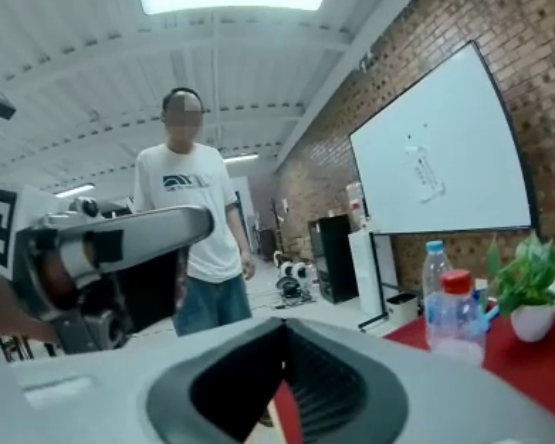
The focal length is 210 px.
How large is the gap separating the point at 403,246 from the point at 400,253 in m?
0.088

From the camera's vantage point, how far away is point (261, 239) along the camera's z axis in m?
5.216

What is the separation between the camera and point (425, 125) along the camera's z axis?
103.4 cm

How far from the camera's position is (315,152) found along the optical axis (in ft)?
10.261

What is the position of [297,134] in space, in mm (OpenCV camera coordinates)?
(352, -1582, 3653)

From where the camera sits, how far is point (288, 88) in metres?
2.822

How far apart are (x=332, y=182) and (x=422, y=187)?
168.6 cm

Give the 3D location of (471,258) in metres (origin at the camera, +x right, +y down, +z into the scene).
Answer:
(1.343, 0.271, 1.164)

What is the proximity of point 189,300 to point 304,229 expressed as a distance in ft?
11.164

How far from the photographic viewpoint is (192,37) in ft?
4.841

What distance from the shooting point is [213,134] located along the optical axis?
12.144 feet

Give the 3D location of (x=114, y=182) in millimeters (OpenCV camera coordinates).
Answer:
(-3660, -855, 4117)

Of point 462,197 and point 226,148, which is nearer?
point 462,197

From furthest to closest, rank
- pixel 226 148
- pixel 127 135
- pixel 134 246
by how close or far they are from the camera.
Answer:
pixel 226 148 → pixel 127 135 → pixel 134 246

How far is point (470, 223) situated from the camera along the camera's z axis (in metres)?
0.892

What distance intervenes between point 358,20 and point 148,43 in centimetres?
208.6

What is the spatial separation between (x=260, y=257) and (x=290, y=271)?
5.664ft

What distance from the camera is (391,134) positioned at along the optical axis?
51.56 inches

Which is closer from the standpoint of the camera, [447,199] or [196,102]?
[196,102]

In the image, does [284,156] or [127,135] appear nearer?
[127,135]

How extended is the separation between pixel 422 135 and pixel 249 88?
243.0 centimetres

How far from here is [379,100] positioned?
5.482 feet

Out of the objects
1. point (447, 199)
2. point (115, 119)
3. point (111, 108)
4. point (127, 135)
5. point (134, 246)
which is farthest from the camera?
point (127, 135)
